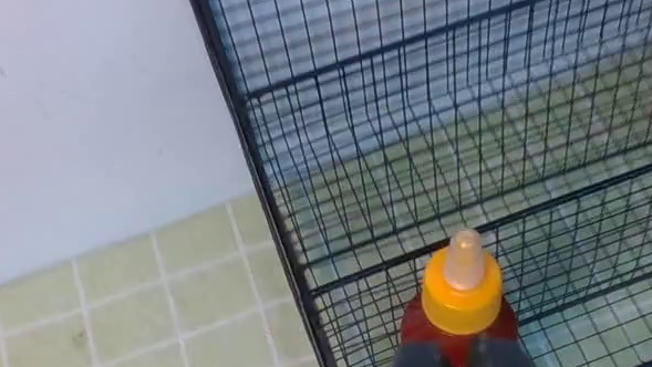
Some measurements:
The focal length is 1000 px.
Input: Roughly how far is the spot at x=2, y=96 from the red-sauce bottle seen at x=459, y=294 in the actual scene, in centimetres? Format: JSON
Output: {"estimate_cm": 23.6}
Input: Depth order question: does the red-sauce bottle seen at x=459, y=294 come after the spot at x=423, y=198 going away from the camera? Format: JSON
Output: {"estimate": false}
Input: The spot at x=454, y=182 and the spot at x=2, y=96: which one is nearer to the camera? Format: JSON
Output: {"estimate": "spot at x=2, y=96"}
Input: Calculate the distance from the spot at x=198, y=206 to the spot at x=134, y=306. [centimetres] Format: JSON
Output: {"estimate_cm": 7.0}
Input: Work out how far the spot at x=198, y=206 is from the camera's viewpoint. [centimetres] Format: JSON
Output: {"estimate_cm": 62.0}
